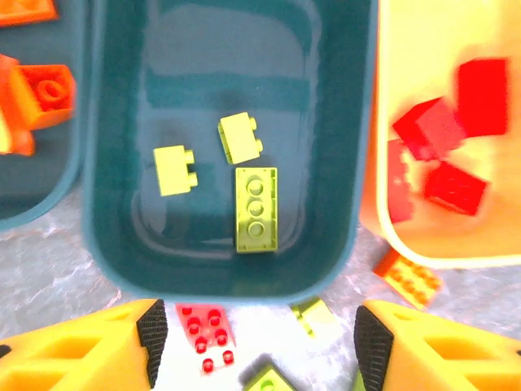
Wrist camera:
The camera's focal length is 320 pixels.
Carrying the shorter green lego near (312, 313) to the orange brick near (411, 280) means a horizontal move to the right in the frame.
Vertical direction of the long lime green lego near (256, 183) from the shorter green lego near (312, 313) in the frame: up
In the camera's frame, moving the orange brick near (411, 280) to where the long lime green lego near (256, 183) is takes 13.1 centimeters to the left, 8.1 centimeters up and 2.2 centimeters back.
